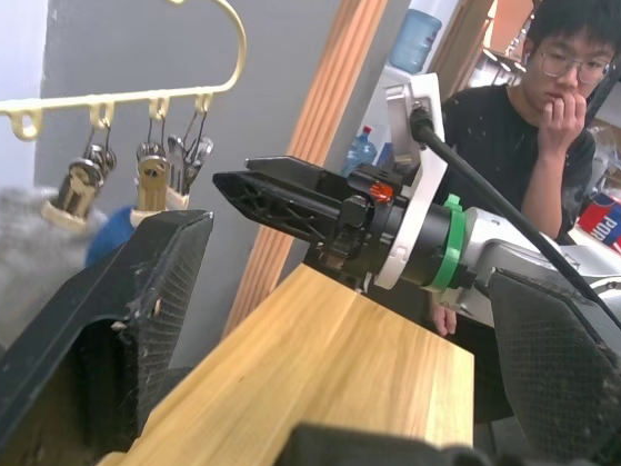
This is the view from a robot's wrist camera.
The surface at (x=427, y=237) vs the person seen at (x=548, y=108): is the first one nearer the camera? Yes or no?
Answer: Yes.
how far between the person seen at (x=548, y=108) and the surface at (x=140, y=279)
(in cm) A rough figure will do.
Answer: Just about 89 centimeters.
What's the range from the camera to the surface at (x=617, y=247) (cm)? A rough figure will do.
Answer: Somewhere near 116 centimeters.
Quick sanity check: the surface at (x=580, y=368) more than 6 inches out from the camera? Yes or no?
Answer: No.
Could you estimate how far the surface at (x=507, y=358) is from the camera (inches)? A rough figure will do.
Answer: 4 inches.
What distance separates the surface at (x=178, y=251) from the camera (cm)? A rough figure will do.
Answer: 8 centimeters or so.
